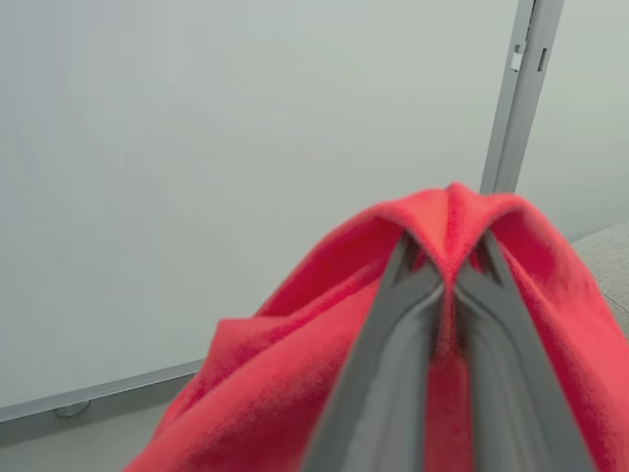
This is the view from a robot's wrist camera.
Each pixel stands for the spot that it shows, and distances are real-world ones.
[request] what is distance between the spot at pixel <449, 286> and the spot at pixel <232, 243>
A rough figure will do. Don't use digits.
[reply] Fifty-six centimetres.
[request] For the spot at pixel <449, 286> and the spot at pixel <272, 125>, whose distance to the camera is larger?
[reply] The spot at pixel <272, 125>.
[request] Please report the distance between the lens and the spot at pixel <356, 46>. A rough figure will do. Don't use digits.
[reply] Fifty-five centimetres.
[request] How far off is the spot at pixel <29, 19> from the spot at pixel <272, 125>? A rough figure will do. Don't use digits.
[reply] Twenty-three centimetres.
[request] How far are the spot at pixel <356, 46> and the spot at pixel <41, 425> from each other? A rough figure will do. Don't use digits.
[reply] Fifty-nine centimetres.
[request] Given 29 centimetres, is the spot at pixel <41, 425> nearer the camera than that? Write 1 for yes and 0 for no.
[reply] 0
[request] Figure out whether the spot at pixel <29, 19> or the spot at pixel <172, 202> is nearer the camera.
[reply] The spot at pixel <29, 19>.
